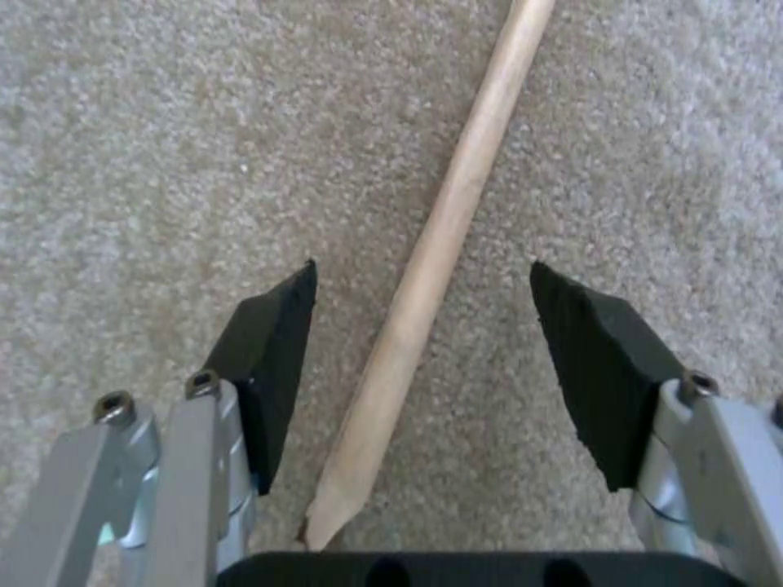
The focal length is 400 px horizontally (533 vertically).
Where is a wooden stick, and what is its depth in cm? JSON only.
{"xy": [351, 465], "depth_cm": 13.4}
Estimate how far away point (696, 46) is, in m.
0.141
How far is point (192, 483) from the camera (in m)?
0.062
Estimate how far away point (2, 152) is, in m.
0.183
